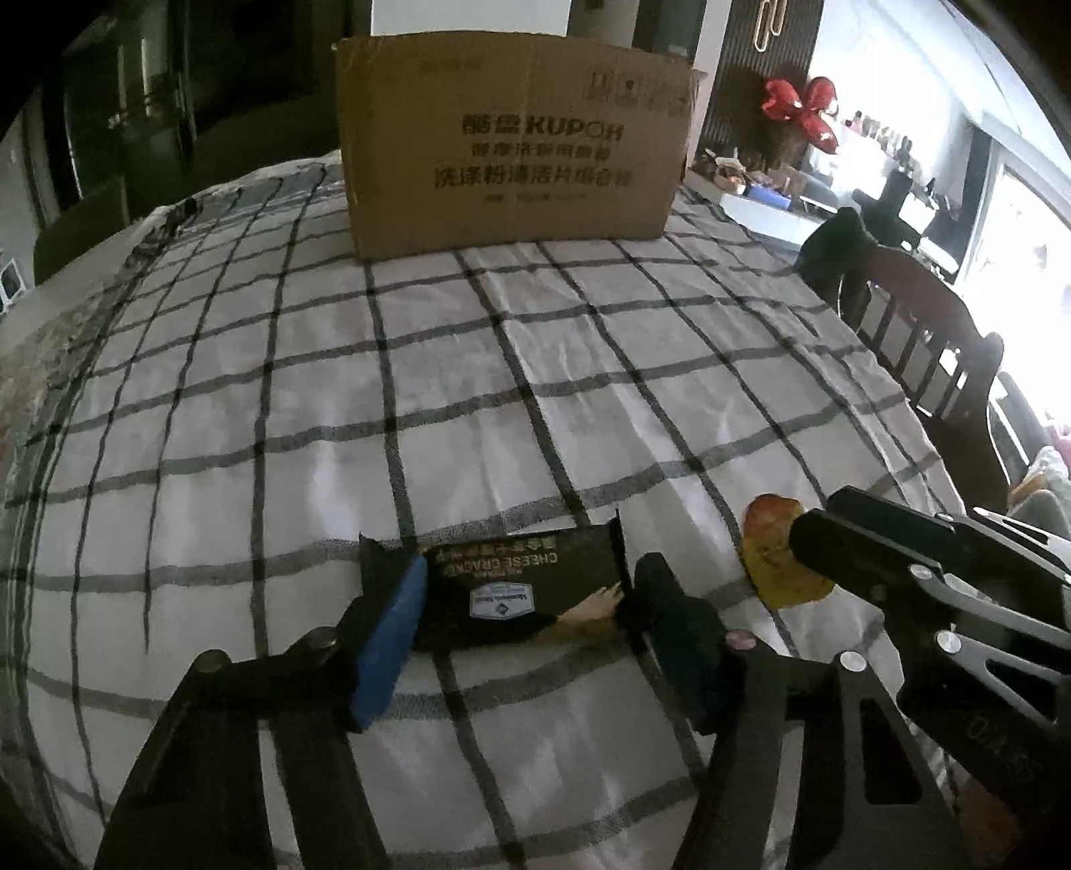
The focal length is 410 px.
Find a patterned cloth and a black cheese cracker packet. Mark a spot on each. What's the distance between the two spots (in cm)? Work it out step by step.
Patterned cloth: at (266, 397), depth ≈ 16.0 cm
Black cheese cracker packet: at (548, 584), depth ≈ 11.2 cm
Offset across the image ≈ 14.1 cm
Depth offset = 16.0 − 11.2 = 4.8 cm
Total distance = √(offset across the image² + depth offset²) = √(14.1² + 4.8²) = 14.9 cm
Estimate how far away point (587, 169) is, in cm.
21.7
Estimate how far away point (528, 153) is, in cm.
19.8
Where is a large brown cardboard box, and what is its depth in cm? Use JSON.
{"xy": [470, 137], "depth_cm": 17.8}
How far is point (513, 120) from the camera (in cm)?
17.6
